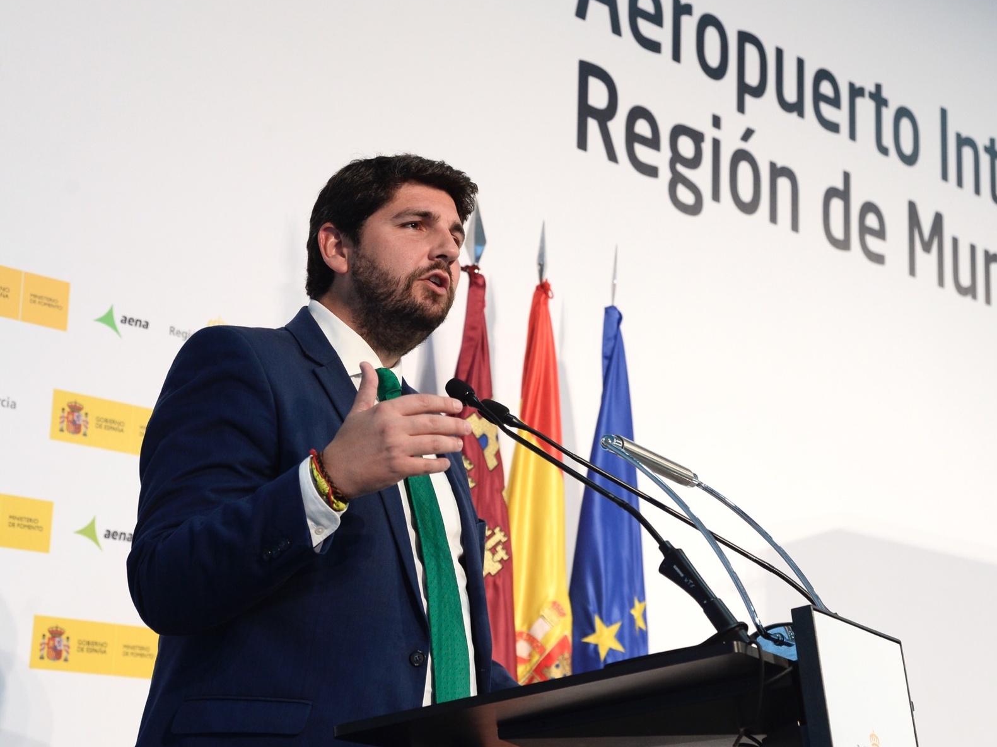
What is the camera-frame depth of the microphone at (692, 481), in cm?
197.6
